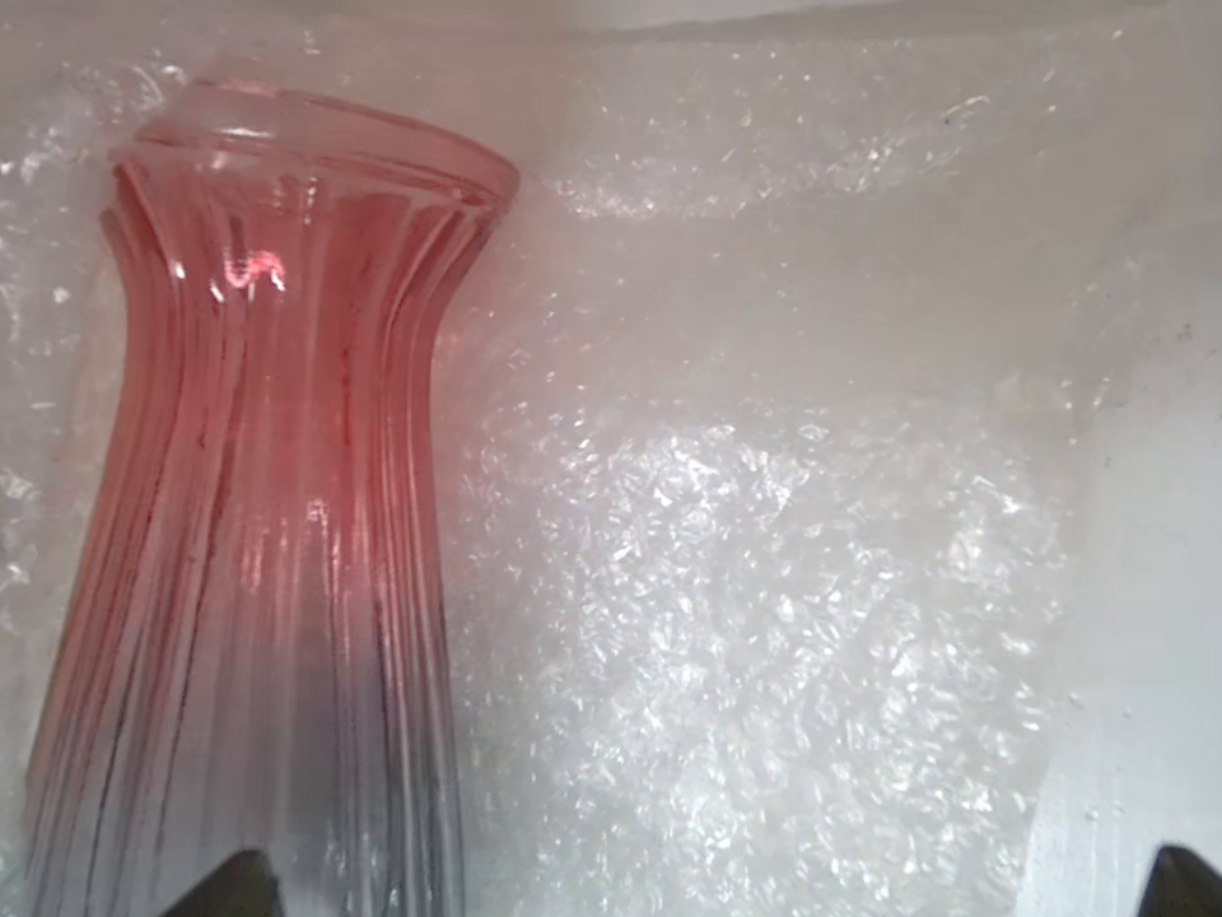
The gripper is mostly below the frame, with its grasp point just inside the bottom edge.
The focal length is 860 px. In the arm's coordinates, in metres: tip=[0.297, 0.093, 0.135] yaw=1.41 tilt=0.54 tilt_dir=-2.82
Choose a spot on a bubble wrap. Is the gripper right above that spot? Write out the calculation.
Bubble wrap: pixel (773, 339)
Where the gripper would land: (819, 644)
Error right in the image ≈ -0.012 m
Error up in the image ≈ 0.071 m
Image right, in the arm's axes = (cos(yaw), sin(yaw)) = (cos(1.41), sin(1.41)) = (0.160, 0.987)
Image up, in the arm's axes = (-sin(yaw), cos(yaw)) = (-0.987, 0.160)
Move = error right × image right + error up × image up = -0.012 × (0.160, 0.987) + 0.071 × (-0.987, 0.160) = (-0.072, 0.000) m
Target = tip + move = (0.297, 0.093) + (-0.072, 0.000) = (0.225, 0.093) m
Length of the move = √((-0.072)² + 0.000²) = 0.072 m
Lined up (within 0.02 m)? 0.072 ≥ 0.02, so no
